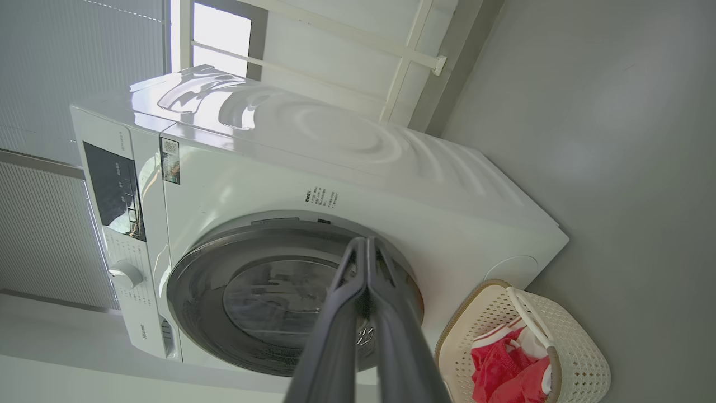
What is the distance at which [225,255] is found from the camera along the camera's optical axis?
424 millimetres

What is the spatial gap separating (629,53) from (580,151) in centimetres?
18.9

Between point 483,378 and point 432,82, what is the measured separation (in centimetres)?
106.0

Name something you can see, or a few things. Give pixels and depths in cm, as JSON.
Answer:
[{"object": "dark control panel", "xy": [114, 191], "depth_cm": 41.4}]

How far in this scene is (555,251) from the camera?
0.484m

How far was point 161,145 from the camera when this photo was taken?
14.42 inches

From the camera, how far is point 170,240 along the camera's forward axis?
449 millimetres

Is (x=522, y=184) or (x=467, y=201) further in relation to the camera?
(x=522, y=184)

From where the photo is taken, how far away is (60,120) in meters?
1.333

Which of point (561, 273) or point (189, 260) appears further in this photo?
point (561, 273)

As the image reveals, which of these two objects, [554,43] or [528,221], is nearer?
[528,221]

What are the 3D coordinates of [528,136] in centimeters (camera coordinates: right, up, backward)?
(44.8, 16.6, -68.9)

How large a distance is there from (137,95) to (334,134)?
335mm

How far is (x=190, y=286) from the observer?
0.459 meters

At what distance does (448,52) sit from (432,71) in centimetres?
9.7

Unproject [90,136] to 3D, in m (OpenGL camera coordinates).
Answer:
(-0.372, 0.091, -0.374)

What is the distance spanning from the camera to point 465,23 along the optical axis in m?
1.085

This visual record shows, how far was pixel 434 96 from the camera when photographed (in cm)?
111.1
